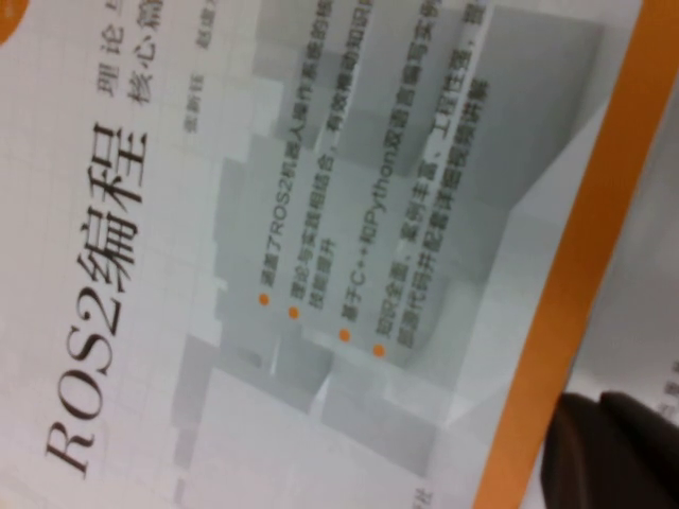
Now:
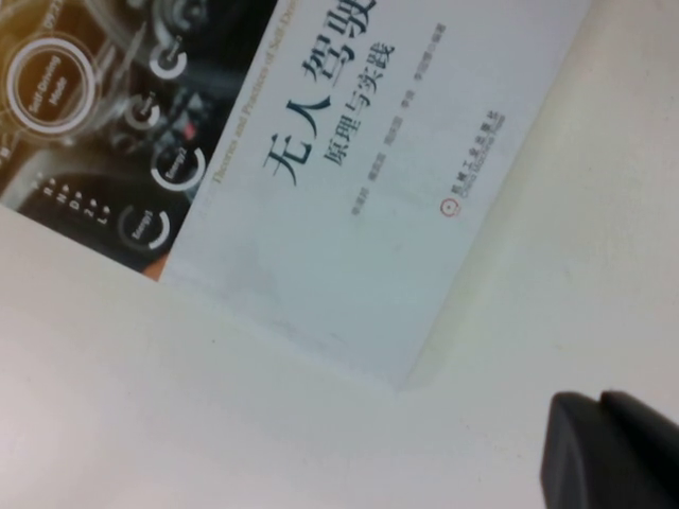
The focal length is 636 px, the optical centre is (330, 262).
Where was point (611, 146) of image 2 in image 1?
out of view
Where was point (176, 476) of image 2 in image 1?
out of view
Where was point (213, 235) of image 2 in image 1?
out of view
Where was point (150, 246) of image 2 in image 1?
out of view
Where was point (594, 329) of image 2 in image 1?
out of view
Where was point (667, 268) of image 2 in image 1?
out of view
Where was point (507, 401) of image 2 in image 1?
out of view
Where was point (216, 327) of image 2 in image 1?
out of view
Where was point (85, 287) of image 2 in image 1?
out of view
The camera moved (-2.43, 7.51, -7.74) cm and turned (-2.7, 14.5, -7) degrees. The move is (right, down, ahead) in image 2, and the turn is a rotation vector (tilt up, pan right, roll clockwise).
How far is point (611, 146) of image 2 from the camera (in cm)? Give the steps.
In image 1: out of view, so can't triangulate
Estimated depth ≈ 23.3 cm
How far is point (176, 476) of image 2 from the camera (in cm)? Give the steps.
In image 1: out of view, so can't triangulate
Estimated depth ≈ 26.6 cm
